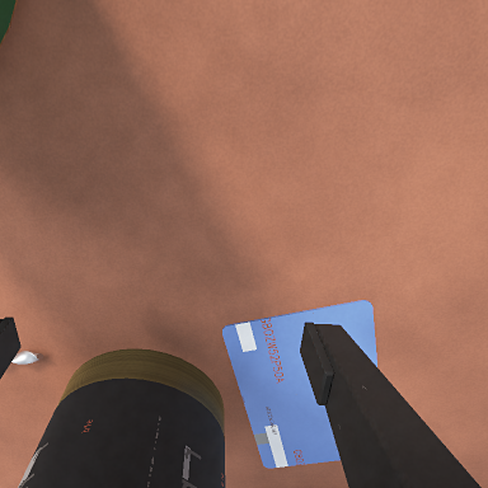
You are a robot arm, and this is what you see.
up or down in the cam view to aim at the card located at 286,384

Direction: down.

How should I move, left or right, to get my gripper in line with the card located at 286,384?

Pretty sure it's right.

What left-right and up-down translation of the end effector aligns it with the spot at 28,22, leaving depth alone? Answer in m. Round it.

0.03 m left and 0.07 m up.

